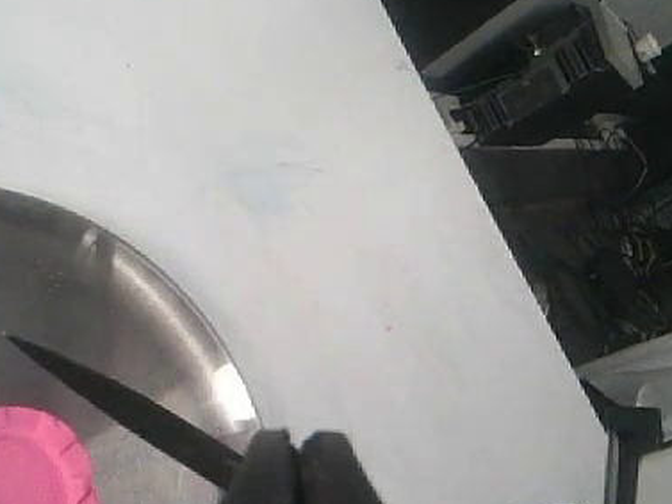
the knife at [114, 399] camera distance: 15.5 inches
range offset point [592, 232] behind point [426, 168]: 91.8 inches
more distant of point [104, 373] / point [548, 406]: point [548, 406]
distance from camera to point [266, 91]: 24.7 inches
dist point [61, 32] to the knife at [114, 399]: 9.1 inches
farther from viewpoint point [61, 32] vs point [220, 385]: point [61, 32]
